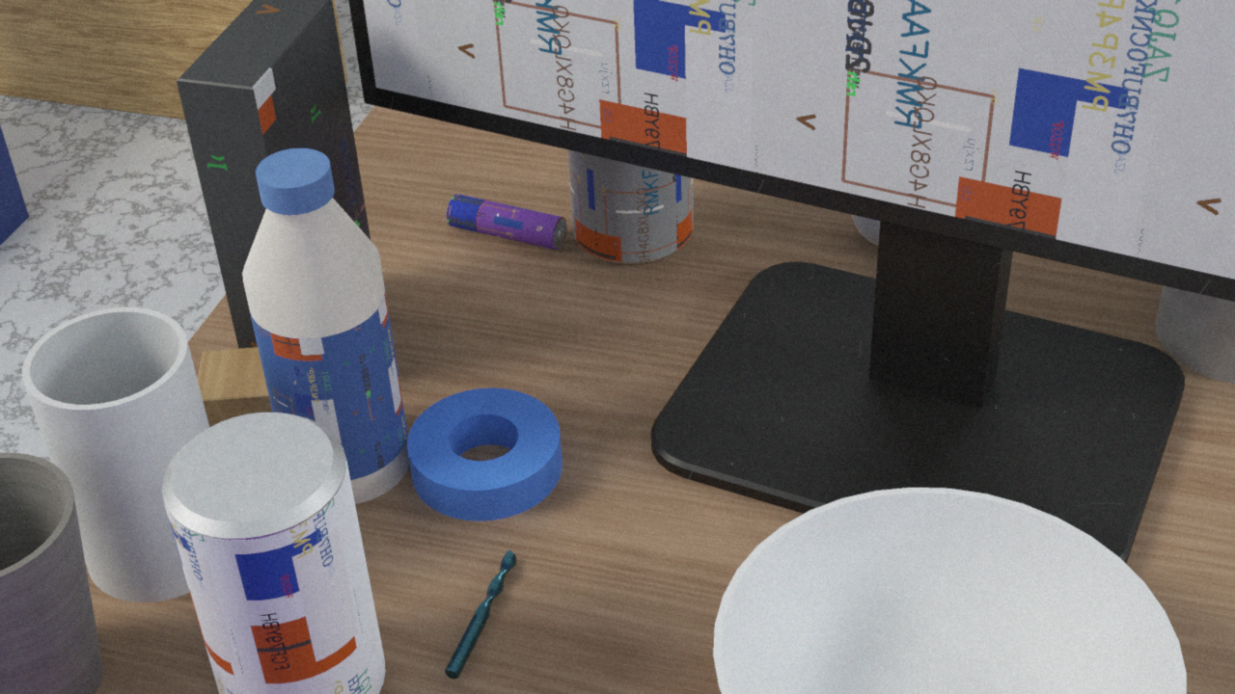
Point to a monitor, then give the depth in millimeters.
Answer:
(948,191), 705 millimeters

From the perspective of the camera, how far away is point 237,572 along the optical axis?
590 millimetres

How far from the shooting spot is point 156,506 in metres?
0.687

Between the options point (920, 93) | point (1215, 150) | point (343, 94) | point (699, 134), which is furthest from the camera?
point (343, 94)

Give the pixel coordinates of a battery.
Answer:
[507,222]

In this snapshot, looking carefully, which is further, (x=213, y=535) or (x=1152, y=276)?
(x=1152, y=276)

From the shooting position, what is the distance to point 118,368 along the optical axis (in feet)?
2.347

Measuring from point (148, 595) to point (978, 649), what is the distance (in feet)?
1.145

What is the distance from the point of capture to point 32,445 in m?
2.077

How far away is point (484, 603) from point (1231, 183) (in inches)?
13.54

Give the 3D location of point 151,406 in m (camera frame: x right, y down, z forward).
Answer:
(-0.184, 0.023, 0.660)

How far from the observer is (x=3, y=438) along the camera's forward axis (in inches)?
82.31

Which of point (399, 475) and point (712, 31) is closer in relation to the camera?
point (712, 31)

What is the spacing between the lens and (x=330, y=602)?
0.615 metres

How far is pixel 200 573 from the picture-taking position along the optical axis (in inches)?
23.58

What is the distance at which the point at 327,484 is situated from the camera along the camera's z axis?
0.595 meters

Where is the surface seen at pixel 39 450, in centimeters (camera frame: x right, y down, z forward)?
(-71.6, 12.8, 207.0)

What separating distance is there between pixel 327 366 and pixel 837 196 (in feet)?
0.765

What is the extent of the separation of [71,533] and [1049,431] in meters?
0.427
